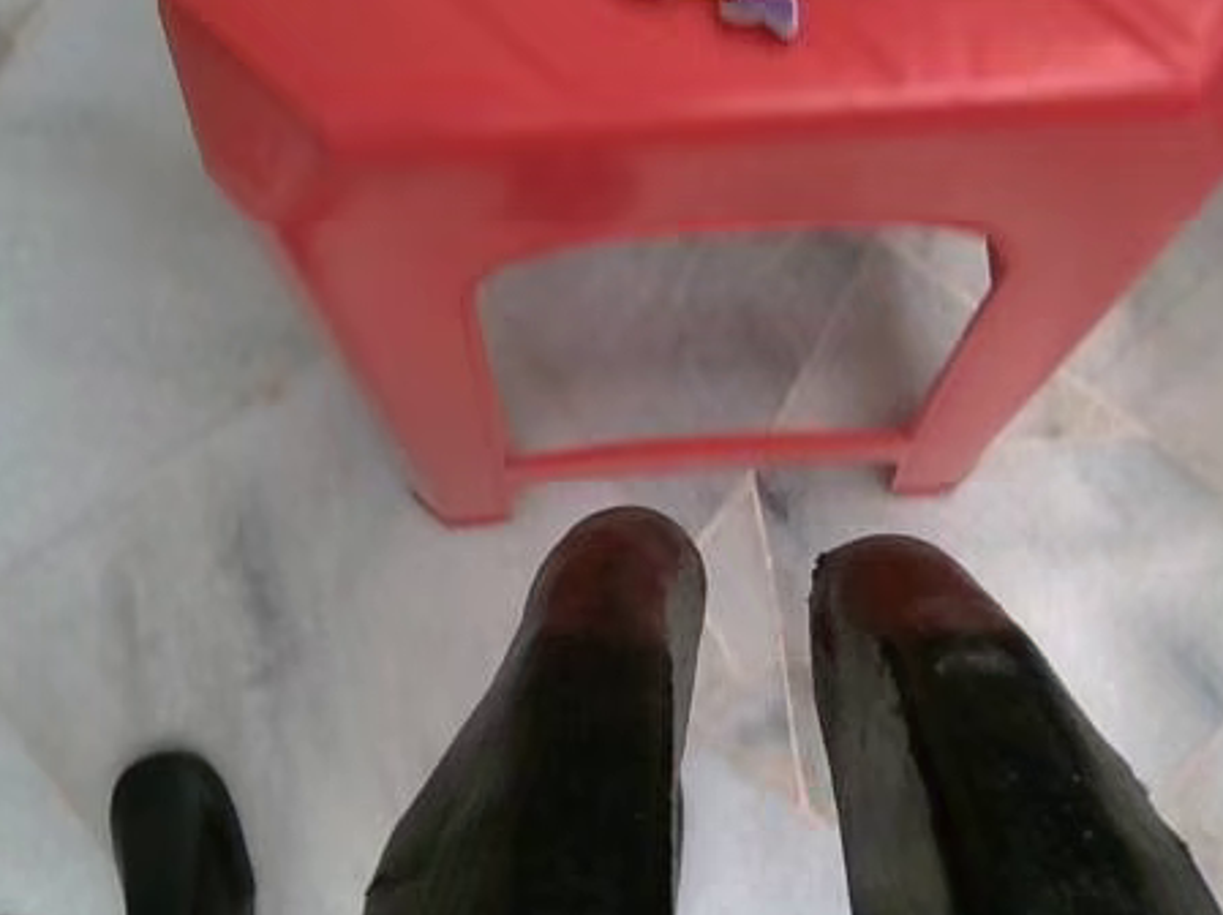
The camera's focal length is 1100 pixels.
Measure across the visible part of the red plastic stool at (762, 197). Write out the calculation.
True span ≈ 22.7 cm
Endpoints: (232, 197), (1205, 197)
Span in the image = 1205 - 232 = 973 px
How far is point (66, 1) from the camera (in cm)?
67.7
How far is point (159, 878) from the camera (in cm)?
57.6
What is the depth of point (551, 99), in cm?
22.0
